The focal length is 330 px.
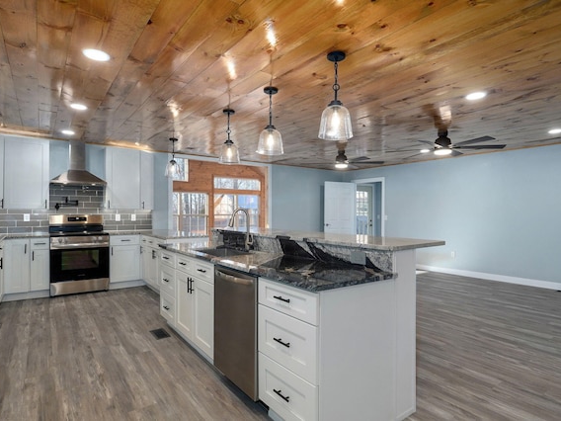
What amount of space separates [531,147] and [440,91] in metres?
3.76

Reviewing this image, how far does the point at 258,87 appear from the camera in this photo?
2831 millimetres

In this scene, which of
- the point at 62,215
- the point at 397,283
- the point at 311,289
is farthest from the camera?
the point at 62,215

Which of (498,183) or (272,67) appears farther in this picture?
(498,183)

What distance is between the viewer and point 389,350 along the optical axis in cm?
200

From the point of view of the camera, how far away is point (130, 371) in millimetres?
2648

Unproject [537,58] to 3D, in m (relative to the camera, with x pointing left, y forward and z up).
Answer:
(-1.79, 2.27, 1.05)

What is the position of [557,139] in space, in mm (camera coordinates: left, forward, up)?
(-4207, 4947, 1072)

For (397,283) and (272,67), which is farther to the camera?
(272,67)

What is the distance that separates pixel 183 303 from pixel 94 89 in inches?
81.9

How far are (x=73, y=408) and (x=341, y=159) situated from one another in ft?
13.1

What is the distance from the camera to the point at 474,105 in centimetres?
330

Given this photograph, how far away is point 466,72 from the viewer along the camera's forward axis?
2.51m

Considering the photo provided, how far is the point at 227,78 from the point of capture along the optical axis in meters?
2.63

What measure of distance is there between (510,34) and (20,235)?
5773 millimetres

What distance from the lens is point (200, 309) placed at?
279 cm

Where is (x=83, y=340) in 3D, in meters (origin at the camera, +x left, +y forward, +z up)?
(1.92, 3.25, -1.27)

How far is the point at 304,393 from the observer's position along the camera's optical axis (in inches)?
68.8

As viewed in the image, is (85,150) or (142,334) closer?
(142,334)

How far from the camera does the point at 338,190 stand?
809cm

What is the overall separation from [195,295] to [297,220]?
5241 millimetres

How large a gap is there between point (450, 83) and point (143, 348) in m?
3.56

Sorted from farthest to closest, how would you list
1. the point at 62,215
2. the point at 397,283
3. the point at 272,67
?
1. the point at 62,215
2. the point at 272,67
3. the point at 397,283
